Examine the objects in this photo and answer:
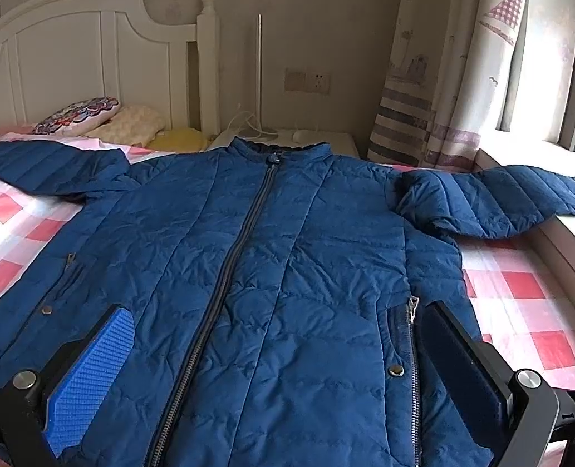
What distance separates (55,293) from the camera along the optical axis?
0.309m

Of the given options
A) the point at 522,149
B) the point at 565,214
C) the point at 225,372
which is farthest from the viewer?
the point at 522,149

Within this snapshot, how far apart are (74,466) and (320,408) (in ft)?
0.637

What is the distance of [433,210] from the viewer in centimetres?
45.4

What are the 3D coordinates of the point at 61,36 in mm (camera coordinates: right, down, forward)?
(-996, -849, 1086)

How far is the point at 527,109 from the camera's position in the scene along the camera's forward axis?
0.756 meters

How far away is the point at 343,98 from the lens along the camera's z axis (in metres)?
1.272

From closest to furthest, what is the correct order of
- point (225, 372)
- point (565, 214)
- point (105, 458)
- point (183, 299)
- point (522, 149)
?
point (105, 458), point (225, 372), point (183, 299), point (565, 214), point (522, 149)

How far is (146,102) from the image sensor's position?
4.164ft

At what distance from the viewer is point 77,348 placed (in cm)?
8.2

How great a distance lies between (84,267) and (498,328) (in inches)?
18.44

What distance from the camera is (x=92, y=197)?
0.476 meters

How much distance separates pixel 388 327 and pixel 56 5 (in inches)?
66.56

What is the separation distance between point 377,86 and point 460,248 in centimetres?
100.2

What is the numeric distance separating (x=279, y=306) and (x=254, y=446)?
14.3 centimetres

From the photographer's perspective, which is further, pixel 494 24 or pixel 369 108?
pixel 369 108

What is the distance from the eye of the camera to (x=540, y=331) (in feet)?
1.007

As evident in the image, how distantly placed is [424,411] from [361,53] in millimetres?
1260

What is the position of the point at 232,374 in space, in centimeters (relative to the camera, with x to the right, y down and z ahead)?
(-4.3, 11.3, 25.6)

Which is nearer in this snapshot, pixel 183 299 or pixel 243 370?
pixel 243 370

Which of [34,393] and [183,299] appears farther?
[183,299]

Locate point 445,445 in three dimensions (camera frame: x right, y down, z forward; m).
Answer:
(0.122, 0.167, 0.210)

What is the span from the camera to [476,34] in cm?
50.9
